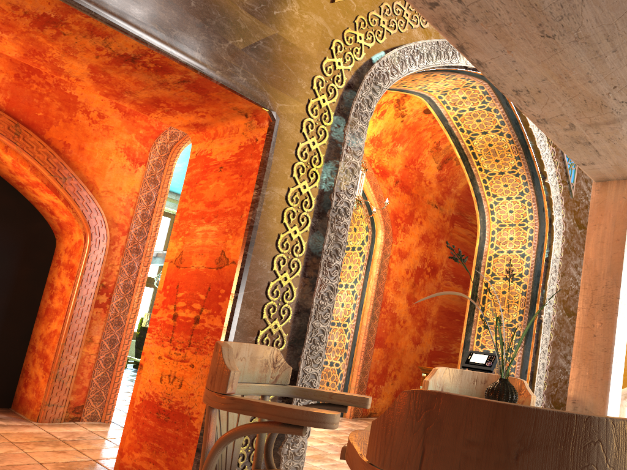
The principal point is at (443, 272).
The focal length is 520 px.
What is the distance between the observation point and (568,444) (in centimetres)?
91

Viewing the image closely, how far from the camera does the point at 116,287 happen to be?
577 centimetres

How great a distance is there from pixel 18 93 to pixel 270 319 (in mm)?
3829

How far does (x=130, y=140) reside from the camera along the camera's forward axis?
585 cm

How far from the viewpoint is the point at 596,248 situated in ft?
10.7

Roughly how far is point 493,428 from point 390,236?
8.44 metres

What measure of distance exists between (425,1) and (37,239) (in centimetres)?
601

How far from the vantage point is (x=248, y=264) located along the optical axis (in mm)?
3514

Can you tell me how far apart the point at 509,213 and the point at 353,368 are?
3.65 m

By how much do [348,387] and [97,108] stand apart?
5291 millimetres

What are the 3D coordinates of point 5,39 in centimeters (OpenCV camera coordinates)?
(-262, -140, 313)

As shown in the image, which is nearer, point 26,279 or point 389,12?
point 389,12

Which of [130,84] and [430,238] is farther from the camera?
[430,238]

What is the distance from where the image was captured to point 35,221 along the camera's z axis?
19.2 feet

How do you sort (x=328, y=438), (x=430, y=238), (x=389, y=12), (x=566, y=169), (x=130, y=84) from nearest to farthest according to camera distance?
(x=130, y=84)
(x=389, y=12)
(x=328, y=438)
(x=566, y=169)
(x=430, y=238)

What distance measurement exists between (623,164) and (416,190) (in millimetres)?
6991

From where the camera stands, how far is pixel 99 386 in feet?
18.6

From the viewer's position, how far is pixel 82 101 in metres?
5.47

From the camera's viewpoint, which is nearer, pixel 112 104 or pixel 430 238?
pixel 112 104

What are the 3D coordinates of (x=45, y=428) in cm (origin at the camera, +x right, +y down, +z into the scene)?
(-380, 151, 507)

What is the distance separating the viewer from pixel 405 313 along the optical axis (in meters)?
9.65

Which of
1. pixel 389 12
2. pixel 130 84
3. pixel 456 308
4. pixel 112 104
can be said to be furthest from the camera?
pixel 456 308

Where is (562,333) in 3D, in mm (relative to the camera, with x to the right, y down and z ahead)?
(1803, 884, 7570)
